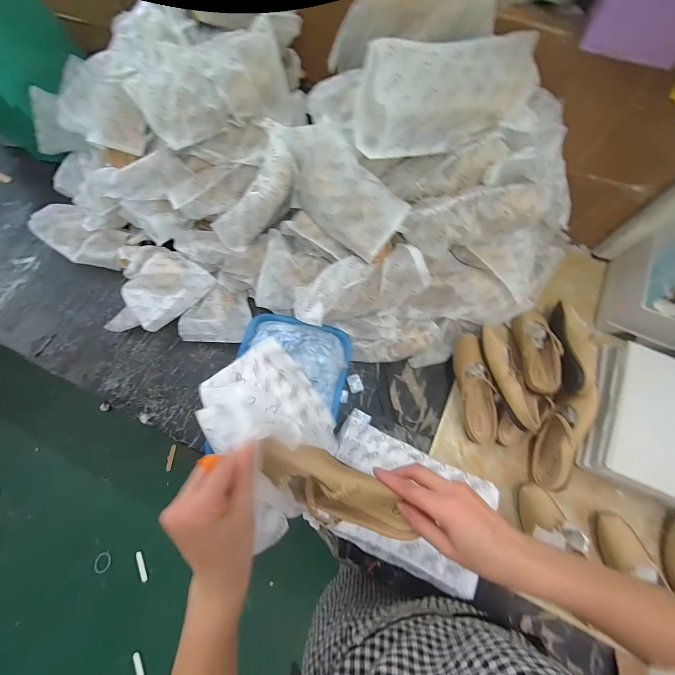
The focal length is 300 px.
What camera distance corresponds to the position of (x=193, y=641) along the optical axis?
249 millimetres

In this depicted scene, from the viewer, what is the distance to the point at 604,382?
1.969ft

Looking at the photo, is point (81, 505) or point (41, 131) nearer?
point (41, 131)

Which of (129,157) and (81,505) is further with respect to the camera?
(81,505)

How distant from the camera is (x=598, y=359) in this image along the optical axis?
624 millimetres

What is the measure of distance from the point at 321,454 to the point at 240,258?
502 mm

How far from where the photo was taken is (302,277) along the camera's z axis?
0.639 metres

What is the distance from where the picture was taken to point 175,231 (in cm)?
68.7

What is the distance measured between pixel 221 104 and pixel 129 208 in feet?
1.045

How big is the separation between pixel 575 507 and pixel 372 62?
0.867 m

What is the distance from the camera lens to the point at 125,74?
1.842 ft

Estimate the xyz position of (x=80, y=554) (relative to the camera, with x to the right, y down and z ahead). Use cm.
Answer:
(-111.4, 94.2, 128.9)

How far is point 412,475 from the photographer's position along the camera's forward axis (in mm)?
328

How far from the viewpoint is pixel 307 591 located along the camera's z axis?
1.146 meters

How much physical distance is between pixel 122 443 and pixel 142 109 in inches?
60.30

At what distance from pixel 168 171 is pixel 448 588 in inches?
38.24

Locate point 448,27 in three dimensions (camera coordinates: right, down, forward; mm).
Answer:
(183, -512, 491)

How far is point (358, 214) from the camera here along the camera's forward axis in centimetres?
54.4

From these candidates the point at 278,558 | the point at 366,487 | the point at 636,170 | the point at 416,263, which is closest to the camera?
the point at 366,487

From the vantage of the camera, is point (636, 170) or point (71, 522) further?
point (71, 522)

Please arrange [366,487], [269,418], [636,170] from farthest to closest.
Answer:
1. [636,170]
2. [269,418]
3. [366,487]

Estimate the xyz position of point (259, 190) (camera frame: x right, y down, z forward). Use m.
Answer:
(-0.150, -0.284, 0.574)

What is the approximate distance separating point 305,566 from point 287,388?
106.3cm
